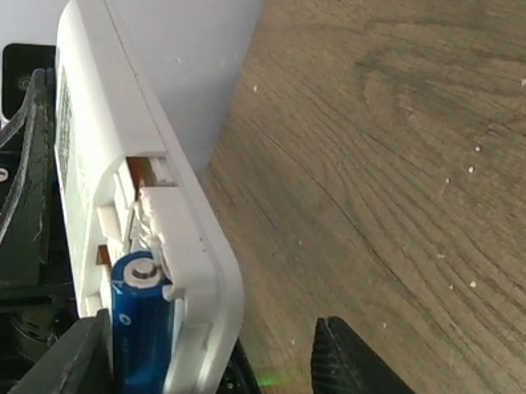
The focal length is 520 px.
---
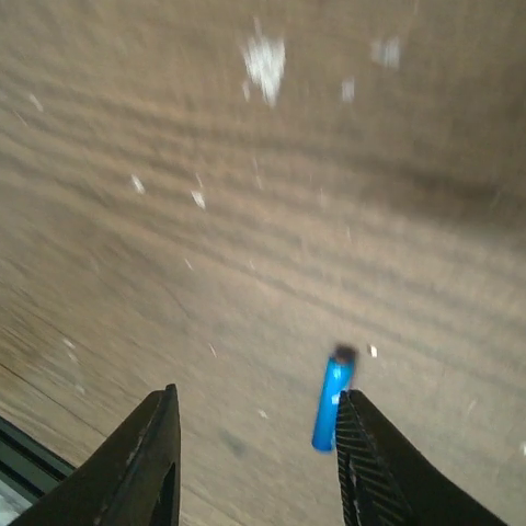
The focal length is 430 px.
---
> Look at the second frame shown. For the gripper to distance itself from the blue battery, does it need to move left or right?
left
